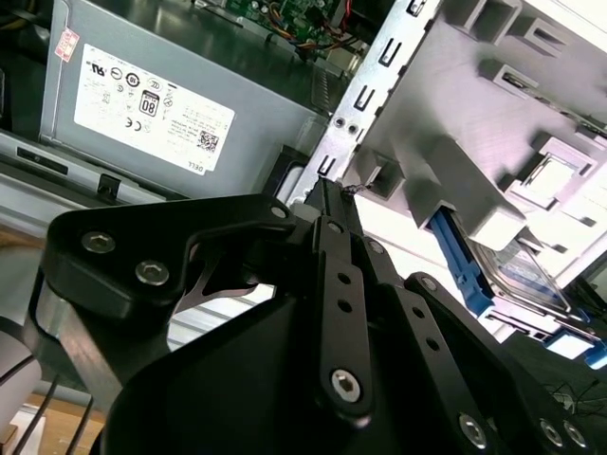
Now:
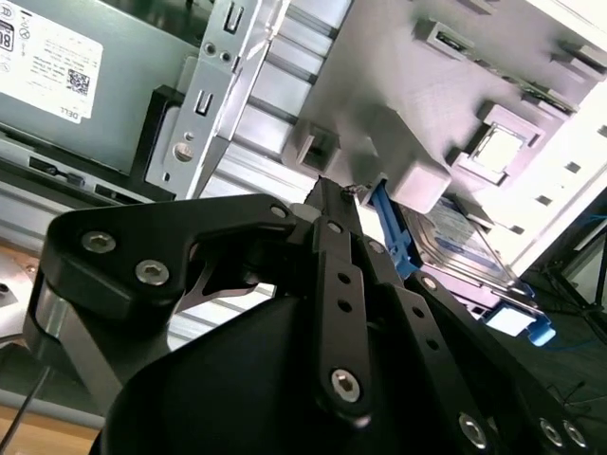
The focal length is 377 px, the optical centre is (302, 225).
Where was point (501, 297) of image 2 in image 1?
[561, 324]
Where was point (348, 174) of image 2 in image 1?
[403, 199]
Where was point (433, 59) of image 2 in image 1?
[495, 94]
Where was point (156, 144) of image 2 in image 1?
[275, 196]
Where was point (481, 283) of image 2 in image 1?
[545, 312]
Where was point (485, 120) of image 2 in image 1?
[540, 151]
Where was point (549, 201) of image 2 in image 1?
[593, 223]
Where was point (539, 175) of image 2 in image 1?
[585, 199]
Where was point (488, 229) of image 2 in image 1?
[538, 252]
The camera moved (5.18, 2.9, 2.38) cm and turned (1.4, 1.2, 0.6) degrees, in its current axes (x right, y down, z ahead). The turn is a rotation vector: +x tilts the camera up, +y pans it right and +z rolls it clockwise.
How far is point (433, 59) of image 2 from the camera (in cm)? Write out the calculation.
In image 1: (495, 94)
Lens distortion: small
Corrected for the turn = (495, 94) rotated by (-1.4, -1.2, -0.6) degrees = (482, 104)
Parallax in x = 482 - 433 = 49 px
Pixels from centre = 482 - 302 = 180 px
Depth = (focal length * move right - pixels from centre * move ahead) / parallax = (377 * 5.18 - 180 * 2.38) / 49 = (1952.86 - 428.4) / 49 = 1524.46 / 49 = 31.1 cm
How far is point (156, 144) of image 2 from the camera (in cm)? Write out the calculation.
In image 1: (275, 196)
Lens distortion: small
Corrected for the turn = (275, 196) rotated by (-1.4, -1.2, -0.6) degrees = (267, 206)
Parallax in x = 267 - 156 = 111 px
Pixels from centre = 267 - 302 = -35 px
Depth = (focal length * move right - pixels from centre * move ahead) / parallax = (377 * 5.18 - (-35) * 2.38) / 111 = (1952.86 - (-83.3)) / 111 = 2036.16 / 111 = 18.3 cm
